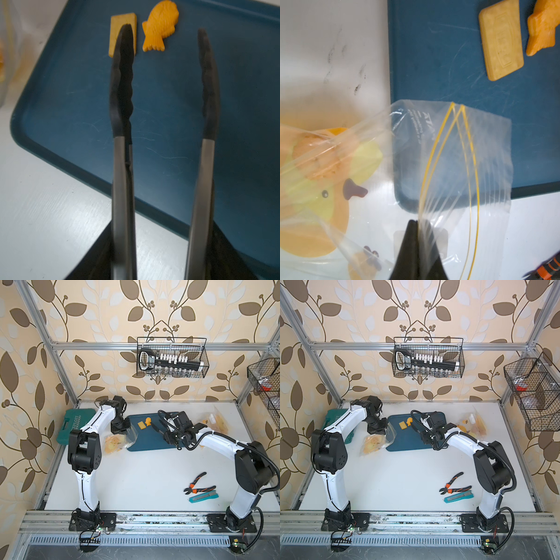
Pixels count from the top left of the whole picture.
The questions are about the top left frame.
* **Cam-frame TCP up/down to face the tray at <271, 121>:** up
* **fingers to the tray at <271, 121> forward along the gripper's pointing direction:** 4 in
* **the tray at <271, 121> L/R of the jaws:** right
